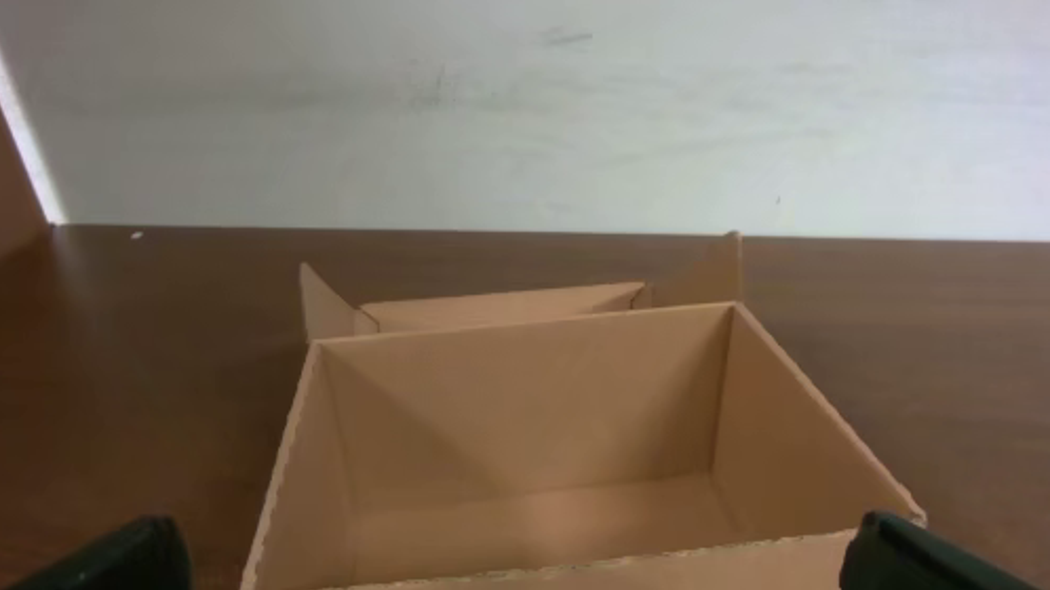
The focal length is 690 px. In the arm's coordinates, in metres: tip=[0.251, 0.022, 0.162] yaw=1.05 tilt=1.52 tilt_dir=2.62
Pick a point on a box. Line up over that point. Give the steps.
Box: pixel (574, 492)
Going straight down, the gripper lands: below the picture
Error right in the picture ~ 0.021 m
Error up in the picture ~ 0.191 m
Picture right, in the arm's axes = (cos(yaw), sin(yaw)) = (cos(1.05), sin(1.05)) = (0.498, 0.867)
Picture up, in the arm's axes = (-sin(yaw), cos(yaw)) = (-0.867, 0.498)
Move = error right * picture right + error up * picture up = 0.021 * (0.498, 0.867) + 0.191 * (-0.867, 0.498) = (-0.155, 0.113) m
Target = tip + move = (0.251, 0.022) + (-0.155, 0.113) = (0.096, 0.135) m
Distance to move = sqrt((-0.155)**2 + 0.113**2) = 0.192 m
Lined up to begin with (within 0.02 m)? 0.192 >= 0.02, so no
